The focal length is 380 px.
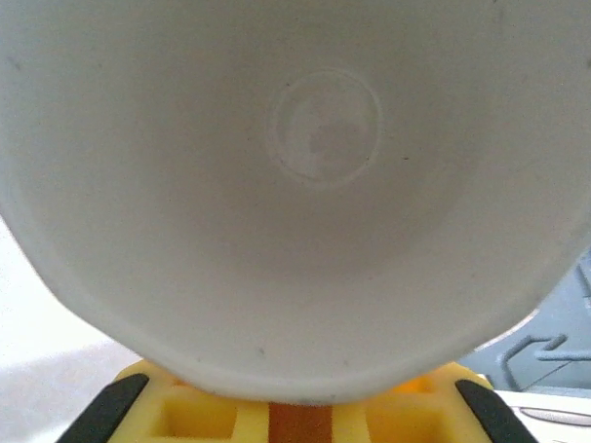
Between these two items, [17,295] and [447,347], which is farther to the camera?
[17,295]

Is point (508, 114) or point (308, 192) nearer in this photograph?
point (508, 114)

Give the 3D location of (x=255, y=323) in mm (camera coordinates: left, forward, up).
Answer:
(7, 67, -18)

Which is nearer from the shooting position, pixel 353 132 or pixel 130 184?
pixel 130 184

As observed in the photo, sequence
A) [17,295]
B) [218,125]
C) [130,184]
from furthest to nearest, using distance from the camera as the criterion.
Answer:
1. [17,295]
2. [218,125]
3. [130,184]

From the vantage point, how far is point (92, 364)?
673mm

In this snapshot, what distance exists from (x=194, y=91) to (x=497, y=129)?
73 millimetres

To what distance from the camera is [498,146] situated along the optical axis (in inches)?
2.74

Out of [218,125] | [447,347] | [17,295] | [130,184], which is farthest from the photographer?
[17,295]

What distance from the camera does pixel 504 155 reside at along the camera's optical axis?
0.067m

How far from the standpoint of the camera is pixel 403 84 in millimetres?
102

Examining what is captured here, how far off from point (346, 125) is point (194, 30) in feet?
0.178

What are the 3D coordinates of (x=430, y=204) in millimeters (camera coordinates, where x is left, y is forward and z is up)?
(-30, 84, 4)

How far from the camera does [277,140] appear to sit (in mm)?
129

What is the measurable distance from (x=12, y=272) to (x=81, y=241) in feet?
2.499

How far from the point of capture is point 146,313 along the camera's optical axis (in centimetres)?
6.1

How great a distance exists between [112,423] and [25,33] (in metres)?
0.062

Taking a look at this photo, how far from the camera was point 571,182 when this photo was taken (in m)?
0.053

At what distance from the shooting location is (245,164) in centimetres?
11.8

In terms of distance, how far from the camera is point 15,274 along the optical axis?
0.665m

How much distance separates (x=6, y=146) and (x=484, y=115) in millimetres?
84

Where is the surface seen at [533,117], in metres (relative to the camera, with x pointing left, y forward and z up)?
(-0.039, 0.062, 0.017)
